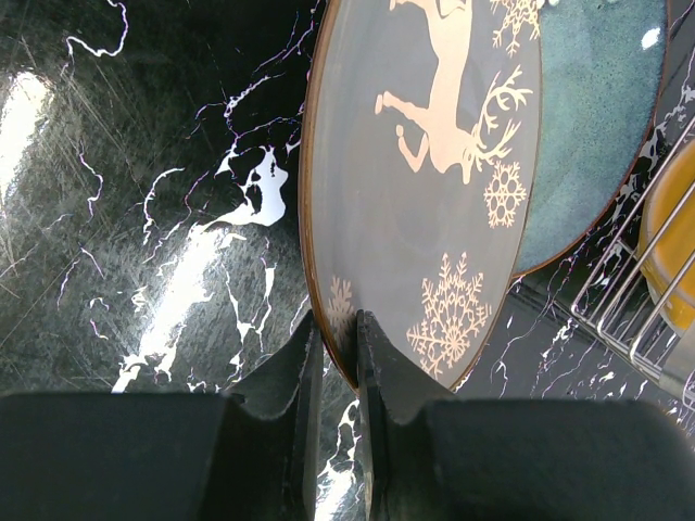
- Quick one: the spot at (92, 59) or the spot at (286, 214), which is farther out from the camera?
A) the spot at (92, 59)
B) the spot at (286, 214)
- B
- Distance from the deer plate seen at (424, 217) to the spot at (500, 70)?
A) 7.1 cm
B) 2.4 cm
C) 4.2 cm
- A
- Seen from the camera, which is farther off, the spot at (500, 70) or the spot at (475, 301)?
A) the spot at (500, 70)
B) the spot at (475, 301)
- B
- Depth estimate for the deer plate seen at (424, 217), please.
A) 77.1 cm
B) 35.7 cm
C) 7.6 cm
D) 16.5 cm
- D
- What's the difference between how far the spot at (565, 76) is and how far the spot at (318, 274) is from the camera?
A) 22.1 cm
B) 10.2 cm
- B
